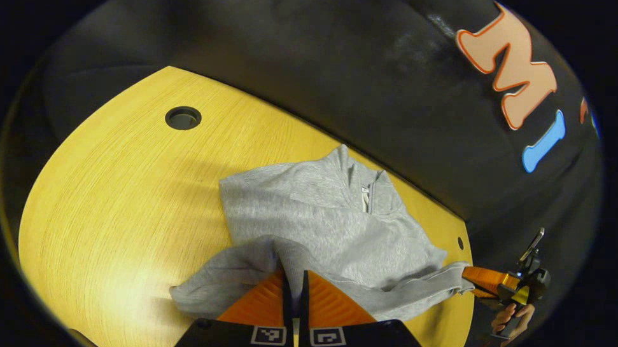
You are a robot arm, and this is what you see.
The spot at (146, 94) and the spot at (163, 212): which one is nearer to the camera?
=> the spot at (163, 212)
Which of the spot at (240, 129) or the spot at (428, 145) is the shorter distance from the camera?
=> the spot at (240, 129)
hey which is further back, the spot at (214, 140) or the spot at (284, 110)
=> the spot at (284, 110)
